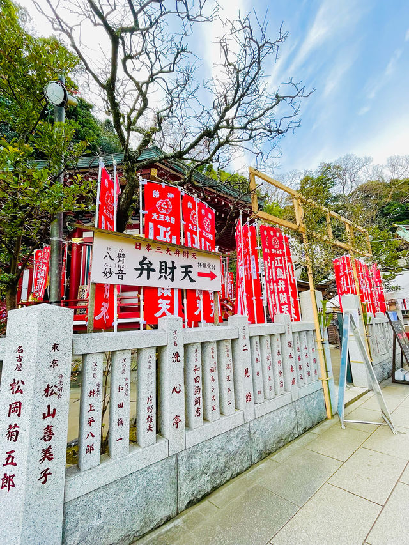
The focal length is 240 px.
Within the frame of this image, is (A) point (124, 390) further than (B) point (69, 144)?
No

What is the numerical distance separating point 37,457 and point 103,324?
1.29 meters

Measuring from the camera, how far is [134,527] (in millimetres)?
1788

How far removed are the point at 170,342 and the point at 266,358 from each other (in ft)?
5.13

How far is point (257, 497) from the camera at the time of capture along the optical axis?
2229 millimetres

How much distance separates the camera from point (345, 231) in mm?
6512

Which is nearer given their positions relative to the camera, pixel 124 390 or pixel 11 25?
pixel 124 390

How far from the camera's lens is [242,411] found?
268cm

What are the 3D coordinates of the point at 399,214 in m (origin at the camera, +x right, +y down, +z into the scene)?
(15.14, -4.52, 18.31)

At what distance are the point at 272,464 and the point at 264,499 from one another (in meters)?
0.61

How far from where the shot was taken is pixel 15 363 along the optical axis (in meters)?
1.52

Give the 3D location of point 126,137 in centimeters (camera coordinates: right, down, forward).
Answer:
(-152, -262, 457)

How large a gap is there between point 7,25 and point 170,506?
518 cm

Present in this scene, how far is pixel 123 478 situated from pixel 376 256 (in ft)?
28.7

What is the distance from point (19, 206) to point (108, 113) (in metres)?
2.90

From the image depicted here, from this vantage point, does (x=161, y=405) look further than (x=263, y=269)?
No

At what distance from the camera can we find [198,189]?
629 centimetres

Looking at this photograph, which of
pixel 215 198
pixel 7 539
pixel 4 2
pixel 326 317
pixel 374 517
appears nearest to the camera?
pixel 7 539

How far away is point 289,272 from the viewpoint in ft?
14.1

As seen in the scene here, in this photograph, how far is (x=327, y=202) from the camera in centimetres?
607

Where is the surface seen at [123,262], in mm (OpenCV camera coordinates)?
(-875, -103, 2527)

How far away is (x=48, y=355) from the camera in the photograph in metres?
1.56

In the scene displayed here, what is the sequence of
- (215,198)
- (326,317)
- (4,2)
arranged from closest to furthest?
(4,2)
(326,317)
(215,198)
